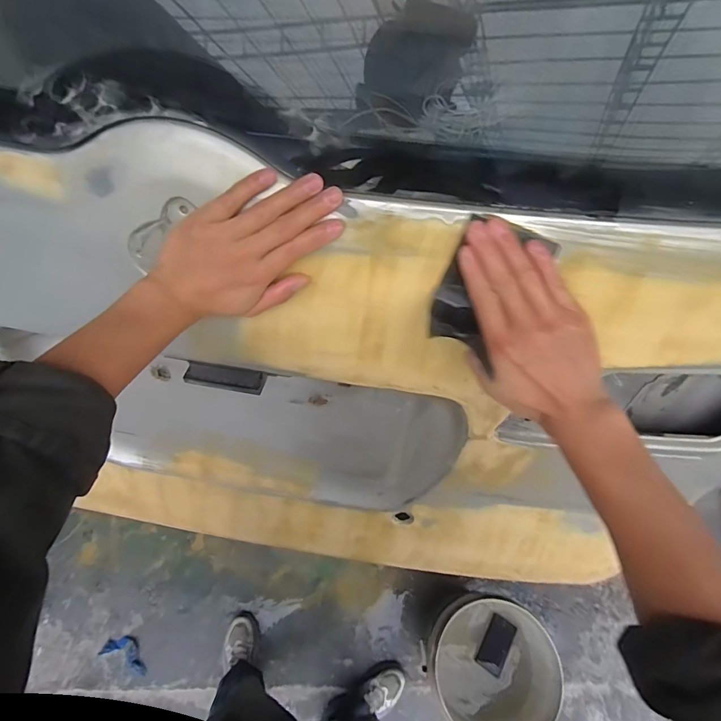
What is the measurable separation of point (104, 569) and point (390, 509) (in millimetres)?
1297

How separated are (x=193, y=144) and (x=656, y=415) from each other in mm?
620

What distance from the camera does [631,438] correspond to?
0.309 metres

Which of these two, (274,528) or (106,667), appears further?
(106,667)

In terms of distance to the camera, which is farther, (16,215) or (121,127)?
(16,215)

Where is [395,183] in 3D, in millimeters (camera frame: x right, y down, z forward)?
(27, -138, 317)

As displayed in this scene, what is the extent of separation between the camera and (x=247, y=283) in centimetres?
35.2

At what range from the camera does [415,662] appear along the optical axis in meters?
1.287

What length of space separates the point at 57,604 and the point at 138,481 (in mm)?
1029

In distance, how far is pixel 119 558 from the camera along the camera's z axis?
1.407 metres

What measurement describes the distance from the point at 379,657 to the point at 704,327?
1.379m

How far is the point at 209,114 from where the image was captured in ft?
0.987

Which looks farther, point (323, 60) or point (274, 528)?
point (323, 60)

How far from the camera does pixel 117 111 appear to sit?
312mm

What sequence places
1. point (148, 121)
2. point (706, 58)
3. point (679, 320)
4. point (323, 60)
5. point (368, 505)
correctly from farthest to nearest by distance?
point (323, 60) → point (706, 58) → point (368, 505) → point (679, 320) → point (148, 121)

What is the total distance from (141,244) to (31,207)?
0.381 ft

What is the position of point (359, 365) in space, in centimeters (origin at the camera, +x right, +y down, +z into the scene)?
(-0.2, 0.6, 43.7)

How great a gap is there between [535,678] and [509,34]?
7.809 feet

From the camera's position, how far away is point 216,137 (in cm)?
31.0

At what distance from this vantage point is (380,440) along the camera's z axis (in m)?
0.592

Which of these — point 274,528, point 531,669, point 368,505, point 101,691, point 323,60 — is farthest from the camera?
point 323,60

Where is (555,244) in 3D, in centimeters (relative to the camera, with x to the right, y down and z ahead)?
(15.7, -9.3, 32.9)

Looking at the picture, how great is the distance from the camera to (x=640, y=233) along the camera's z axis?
322 millimetres
